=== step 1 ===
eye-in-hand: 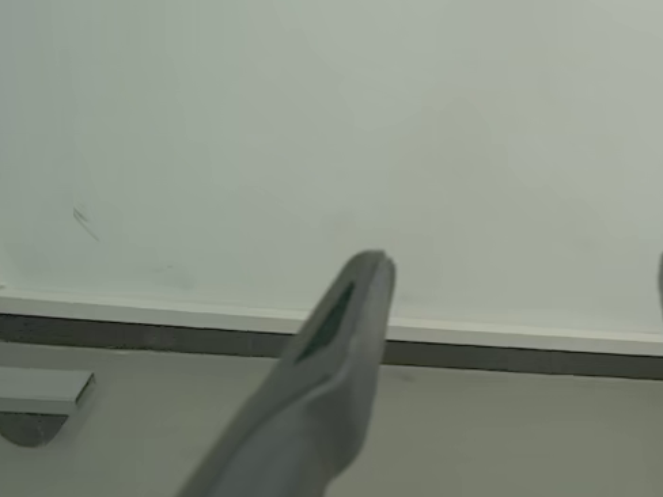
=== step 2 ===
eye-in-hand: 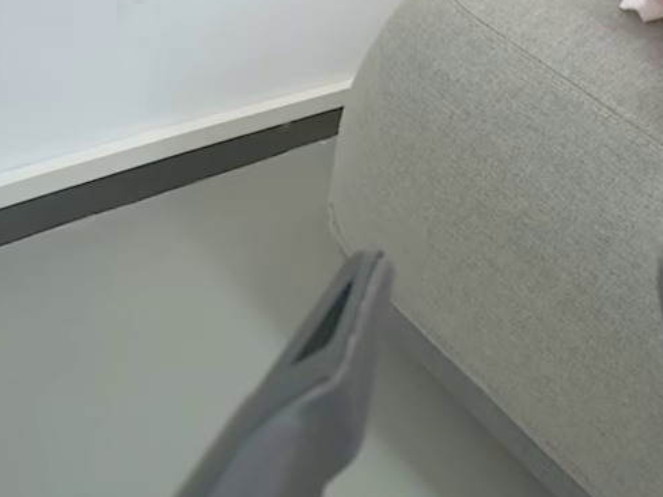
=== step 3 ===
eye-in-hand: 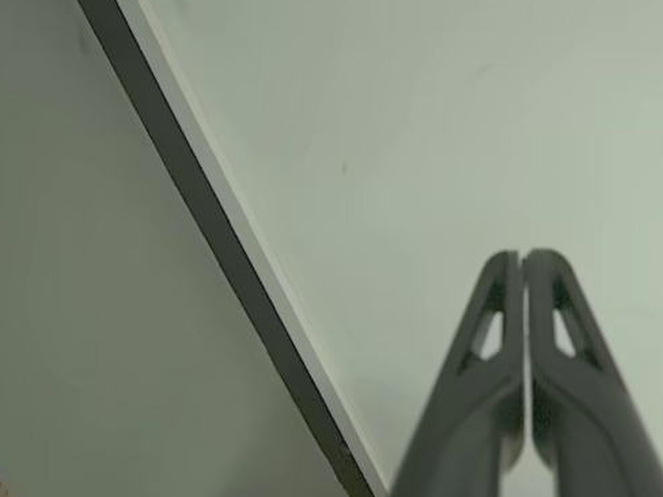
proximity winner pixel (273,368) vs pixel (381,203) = Pixel (381,203)
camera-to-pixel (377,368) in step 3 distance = 86.4 cm
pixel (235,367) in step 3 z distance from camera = 84.1 cm
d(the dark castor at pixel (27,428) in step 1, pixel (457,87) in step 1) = 52.4 cm
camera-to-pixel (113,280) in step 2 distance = 61.4 cm
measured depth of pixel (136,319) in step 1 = 81.1 cm
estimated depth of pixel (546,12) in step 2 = 36.6 cm
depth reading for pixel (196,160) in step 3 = 76.5 cm
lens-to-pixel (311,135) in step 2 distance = 77.3 cm
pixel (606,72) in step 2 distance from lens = 33.6 cm
